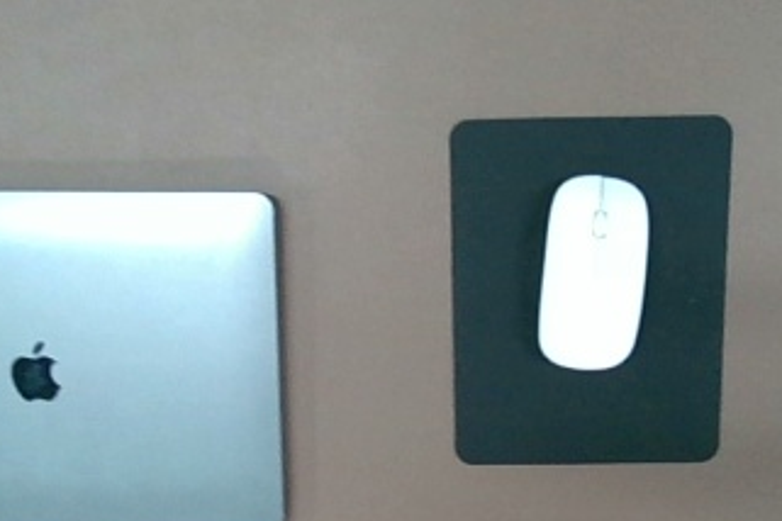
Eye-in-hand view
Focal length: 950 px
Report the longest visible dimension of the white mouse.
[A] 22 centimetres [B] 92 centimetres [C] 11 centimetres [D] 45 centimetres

C

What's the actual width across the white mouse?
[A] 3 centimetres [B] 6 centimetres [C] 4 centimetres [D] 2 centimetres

B

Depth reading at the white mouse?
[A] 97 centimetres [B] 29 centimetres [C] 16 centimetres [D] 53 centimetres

D

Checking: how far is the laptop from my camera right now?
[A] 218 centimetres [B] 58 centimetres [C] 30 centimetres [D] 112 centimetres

B

